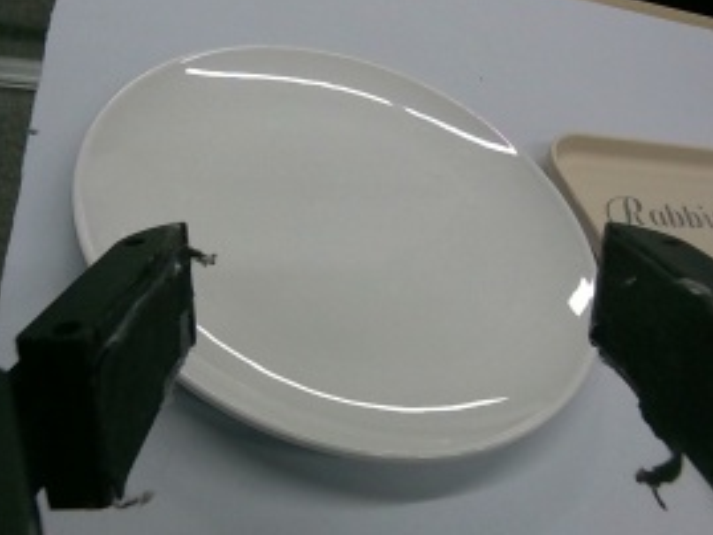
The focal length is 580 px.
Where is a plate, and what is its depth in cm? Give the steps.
Position in the image: (332, 229)
Endpoints: (90, 130), (581, 375)
Span in pixels = √((581 - 90)² + (375 - 130)²) = 549 px
True span ≈ 19.7 cm
Distance = focal length · true span / span in pixels = 580 · 19.7 / 549 = 20.8 cm
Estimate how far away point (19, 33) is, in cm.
119.8
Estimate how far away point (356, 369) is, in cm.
18.6
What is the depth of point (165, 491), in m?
0.14
